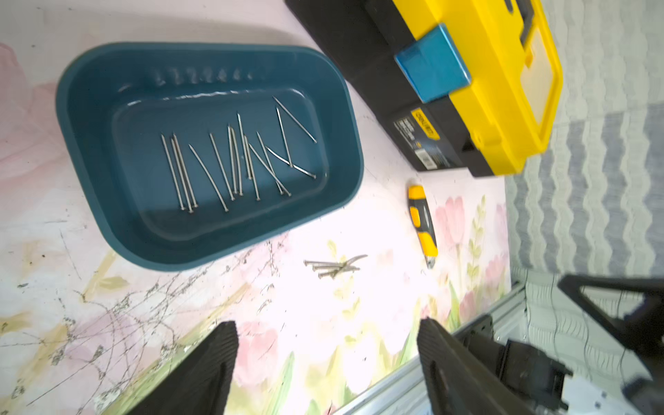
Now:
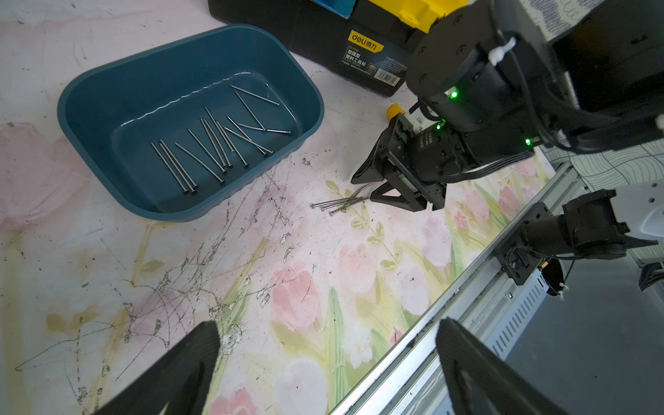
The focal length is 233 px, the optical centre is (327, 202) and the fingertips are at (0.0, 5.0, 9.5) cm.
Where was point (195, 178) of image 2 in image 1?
[199, 196]
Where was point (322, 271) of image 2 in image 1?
[289, 333]
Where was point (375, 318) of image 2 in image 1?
[319, 389]
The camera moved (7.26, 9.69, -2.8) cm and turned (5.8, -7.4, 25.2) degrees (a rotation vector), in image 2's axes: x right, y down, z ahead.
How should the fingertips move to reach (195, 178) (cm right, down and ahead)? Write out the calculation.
In image 1: (199, 196)
Lens distortion: small
Without the rotation = (199, 196) rotated by (-5.8, 7.4, -25.2) degrees = (247, 265)
Disparity in y = 265 - 178 = 87 px
Pixels from centre = 265 - 202 = 63 px
Depth = (focal length * move down - pixels from centre * move ahead) / disparity = (233 * 9.69 - 63 * (-2.8)) / 87 = (2257.77 - (-176.4)) / 87 = 2434.17 / 87 = 28.0 cm
Right of the camera ≈ -15.8 cm
Down from the camera ≈ -2.7 cm
Offset = (right, down, depth) - fingertips = (-15.8, -2.7, 28.0) - (0.0, 5.0, 9.5) = (-15.8, -7.7, 18.5) cm
Between the fingers? no
